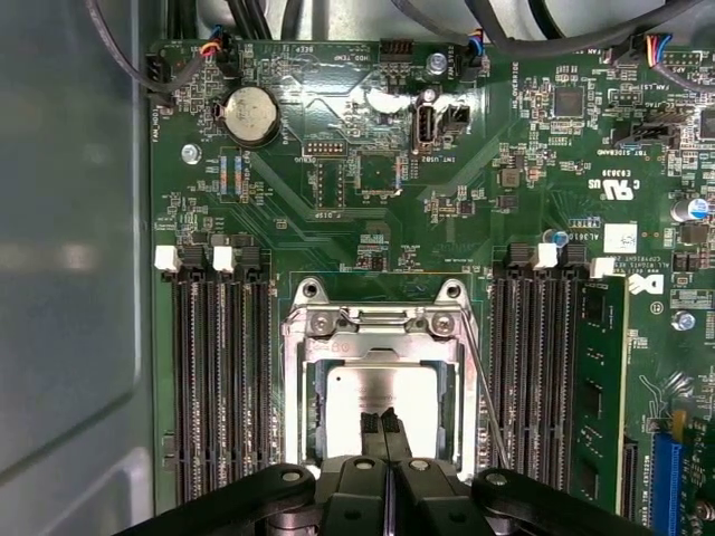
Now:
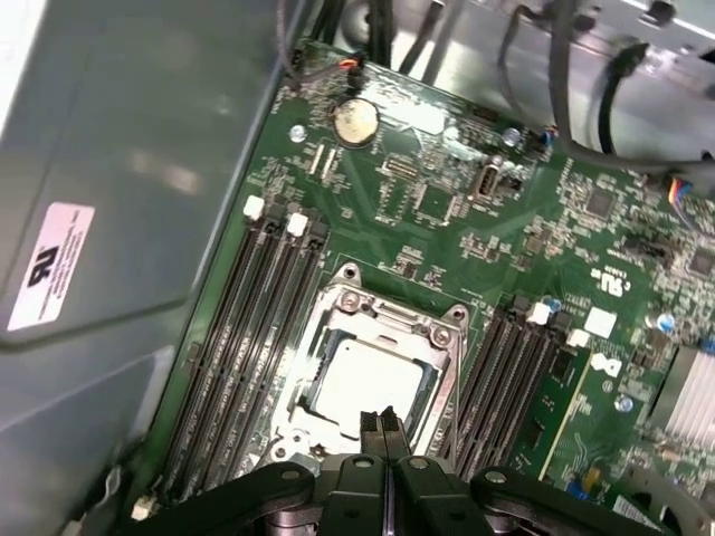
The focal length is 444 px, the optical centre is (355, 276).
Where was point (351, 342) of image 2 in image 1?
[340, 369]
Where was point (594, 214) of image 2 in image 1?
[567, 116]
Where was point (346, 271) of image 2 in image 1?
[306, 289]
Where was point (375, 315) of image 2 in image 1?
[357, 327]
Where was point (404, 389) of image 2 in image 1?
[422, 400]
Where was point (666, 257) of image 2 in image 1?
[670, 133]
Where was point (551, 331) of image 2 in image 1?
[567, 270]
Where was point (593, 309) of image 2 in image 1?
[607, 226]
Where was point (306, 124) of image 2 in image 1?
[197, 139]
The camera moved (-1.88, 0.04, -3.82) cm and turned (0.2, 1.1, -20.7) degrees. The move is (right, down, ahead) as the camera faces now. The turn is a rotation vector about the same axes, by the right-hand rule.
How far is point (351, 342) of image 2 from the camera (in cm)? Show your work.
In image 1: (340, 369)
Lens distortion: small
Without the rotation = (340, 369) rotated by (-0.2, -1.1, 20.7) degrees = (299, 358)
Disparity in x = 299 - 351 = -52 px
Pixels from centre = 299 - 355 = -56 px
Depth = (focal length · move right - pixels from centre · move ahead) / disparity = (444 · (-1.88) - (-56) · (-3.82)) / (-52) = (-834.72 - 213.92) / (-52) = -1048.64 / (-52) = 20.2 cm
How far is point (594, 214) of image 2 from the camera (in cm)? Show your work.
In image 1: (567, 116)
Lens distortion: small
Without the rotation = (567, 116) rotated by (-0.2, -1.1, 20.7) degrees = (599, 202)
Disparity in y = 202 - 214 = -12 px
Pixels from centre = 202 - 276 = -74 px
Depth = (focal length · move down - pixels from centre · move ahead) / disparity = (444 · 0.04 - (-74) · (-3.82)) / (-12) = (17.76 - 282.68) / (-12) = -264.92 / (-12) = 22.1 cm
